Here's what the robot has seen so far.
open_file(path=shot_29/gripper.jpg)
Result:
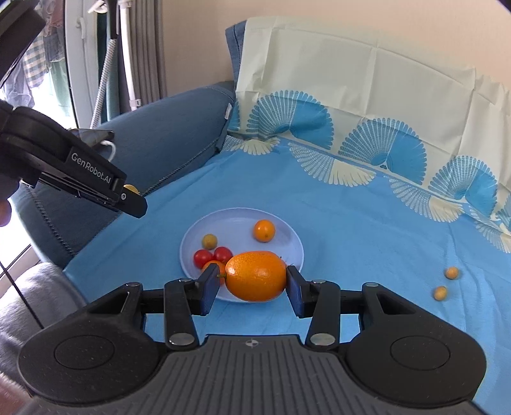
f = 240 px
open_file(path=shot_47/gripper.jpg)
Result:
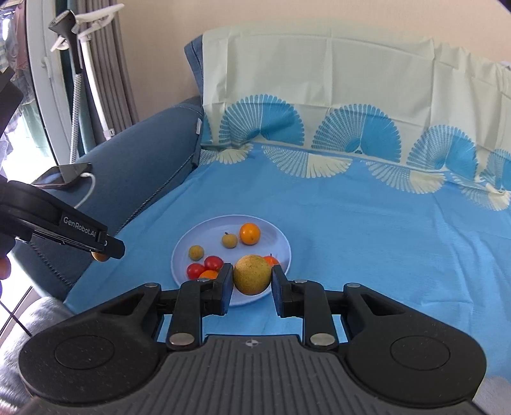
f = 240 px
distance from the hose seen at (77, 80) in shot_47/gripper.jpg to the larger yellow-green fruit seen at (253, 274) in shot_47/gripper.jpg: 0.902m
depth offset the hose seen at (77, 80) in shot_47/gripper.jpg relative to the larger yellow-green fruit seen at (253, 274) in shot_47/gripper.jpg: 0.433m
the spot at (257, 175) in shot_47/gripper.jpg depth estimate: 0.597m
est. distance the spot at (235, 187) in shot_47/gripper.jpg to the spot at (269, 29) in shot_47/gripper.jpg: 0.475m
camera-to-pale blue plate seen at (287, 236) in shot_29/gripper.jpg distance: 0.409m
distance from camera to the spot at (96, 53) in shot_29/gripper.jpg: 0.647m
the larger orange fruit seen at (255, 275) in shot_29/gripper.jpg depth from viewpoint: 0.120m
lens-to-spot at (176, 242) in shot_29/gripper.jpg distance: 0.391m
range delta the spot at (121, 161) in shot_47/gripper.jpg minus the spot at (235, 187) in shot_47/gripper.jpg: -0.119m
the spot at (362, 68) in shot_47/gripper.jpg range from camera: 0.514m
